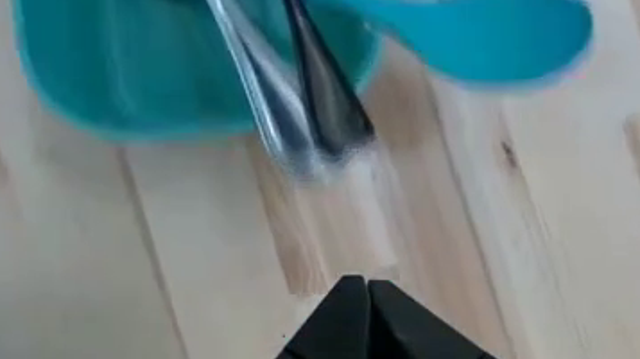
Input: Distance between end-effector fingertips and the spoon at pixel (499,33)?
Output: 4.2 inches
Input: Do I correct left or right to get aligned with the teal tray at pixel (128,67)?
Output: left
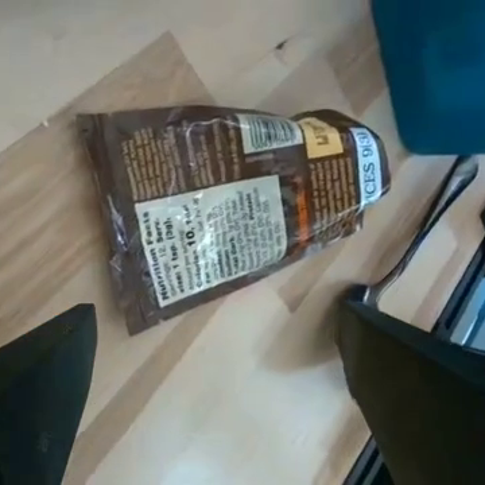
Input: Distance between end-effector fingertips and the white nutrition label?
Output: 2.9 inches
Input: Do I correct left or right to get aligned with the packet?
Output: right
